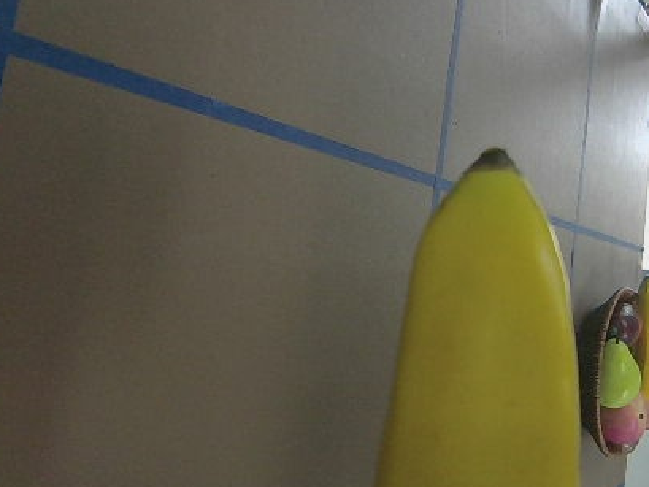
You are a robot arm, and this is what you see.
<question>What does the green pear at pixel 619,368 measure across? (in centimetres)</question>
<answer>approx. 5.4 centimetres</answer>
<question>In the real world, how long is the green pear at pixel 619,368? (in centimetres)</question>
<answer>approx. 8.2 centimetres</answer>
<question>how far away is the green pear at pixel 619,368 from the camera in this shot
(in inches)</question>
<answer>approx. 37.1 inches</answer>
